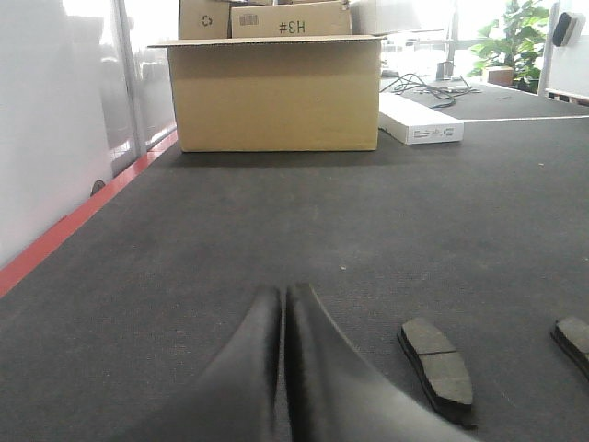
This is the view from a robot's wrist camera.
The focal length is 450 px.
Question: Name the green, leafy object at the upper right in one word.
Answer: Plant

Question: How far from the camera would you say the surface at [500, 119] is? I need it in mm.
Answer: approximately 1354 mm

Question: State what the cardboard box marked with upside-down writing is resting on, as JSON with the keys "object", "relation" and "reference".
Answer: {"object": "cardboard box with upside-down writing", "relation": "on", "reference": "large cardboard box"}

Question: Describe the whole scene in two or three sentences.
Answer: A wide, dark, flat surface stretches away from the camera, with a pale panel and a red strip along its left side. Cardboard boxes, a flat white box and some dark cables sit toward the back, with a green leafy plant at the upper right. Two dark gripper pads show at the lower right.

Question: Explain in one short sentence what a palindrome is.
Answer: A palindrome is a word or phrase that reads the same forwards and backwards.

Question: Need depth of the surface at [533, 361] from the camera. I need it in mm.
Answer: approximately 369 mm

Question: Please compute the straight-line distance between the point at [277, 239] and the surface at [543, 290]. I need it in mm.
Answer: approximately 308 mm

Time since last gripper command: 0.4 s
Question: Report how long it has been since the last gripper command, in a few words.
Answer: 0.4 seconds

